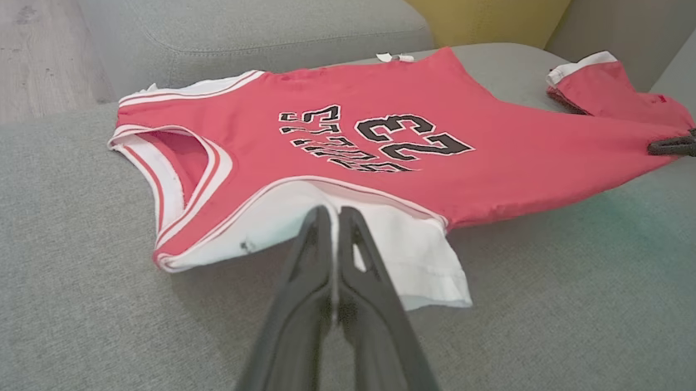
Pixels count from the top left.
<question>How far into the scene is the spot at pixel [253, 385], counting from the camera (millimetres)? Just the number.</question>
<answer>60</answer>
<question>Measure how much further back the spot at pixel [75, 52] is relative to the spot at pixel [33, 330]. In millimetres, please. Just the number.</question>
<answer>857</answer>
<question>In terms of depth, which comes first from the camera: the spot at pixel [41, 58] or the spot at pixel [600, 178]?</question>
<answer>spot at pixel [600, 178]</answer>
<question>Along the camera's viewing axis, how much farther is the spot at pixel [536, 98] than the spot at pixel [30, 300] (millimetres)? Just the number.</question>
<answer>312</answer>
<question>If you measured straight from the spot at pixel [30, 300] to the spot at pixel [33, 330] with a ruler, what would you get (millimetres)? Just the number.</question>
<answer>20</answer>
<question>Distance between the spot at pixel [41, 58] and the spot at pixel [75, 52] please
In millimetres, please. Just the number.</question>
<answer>85</answer>
